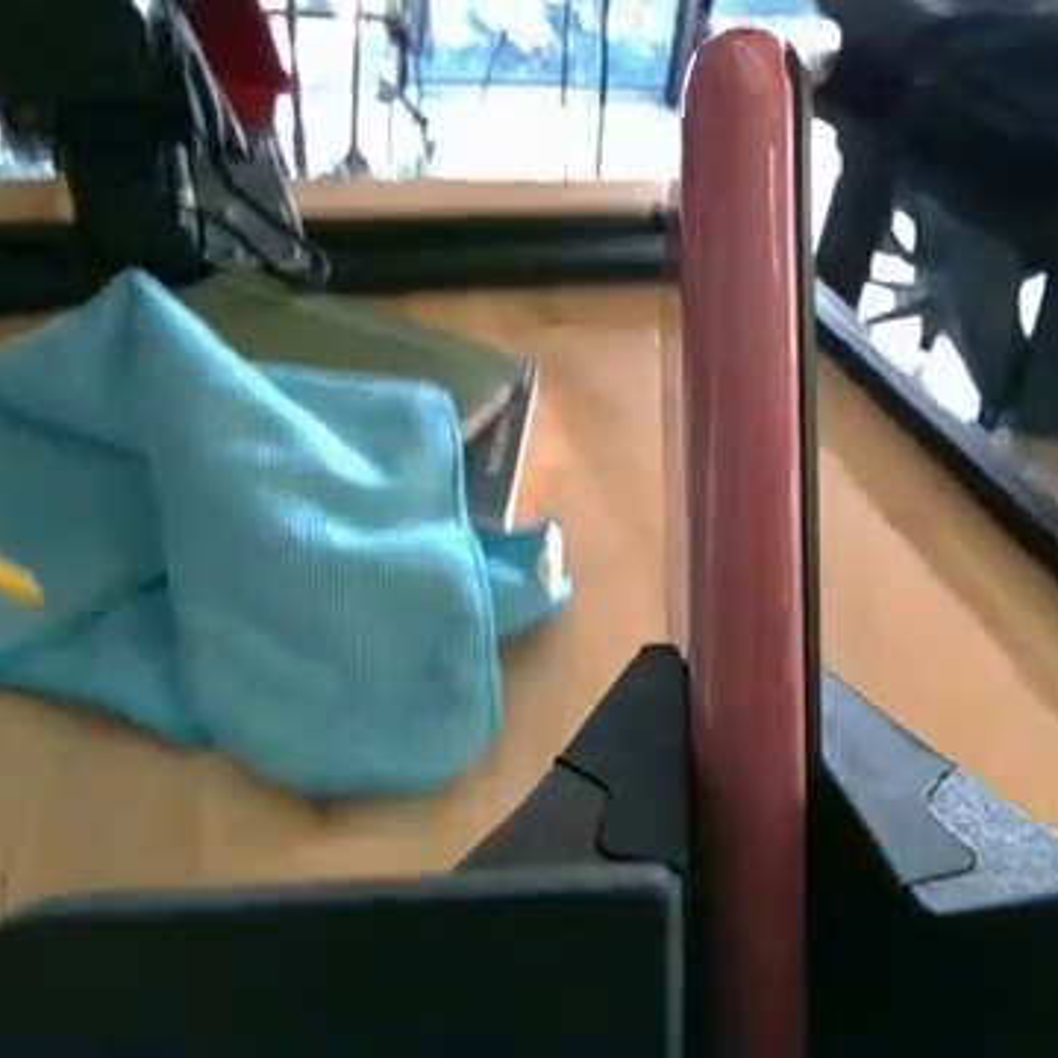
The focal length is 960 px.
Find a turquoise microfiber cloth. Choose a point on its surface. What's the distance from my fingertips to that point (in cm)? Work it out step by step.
Where the fingertips would meet: at (748, 692), depth ~ 10.9 cm
Turquoise microfiber cloth: at (221, 495), depth ~ 31.6 cm
Forward = object depth - fingertip depth = 31.6 - 10.9 = 20.7 cm
Right of the fingertips ~ -15.5 cm
Down from the fingertips ~ -3.0 cm
Straight-line distance = sqrt(forward**2 + right**2 + down**2) = sqrt(20.7**2 + (-15.5)**2 + (-3.0)**2) = 26.0 cm
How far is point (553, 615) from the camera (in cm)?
37.3
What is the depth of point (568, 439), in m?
0.467
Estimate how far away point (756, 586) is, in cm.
7.5
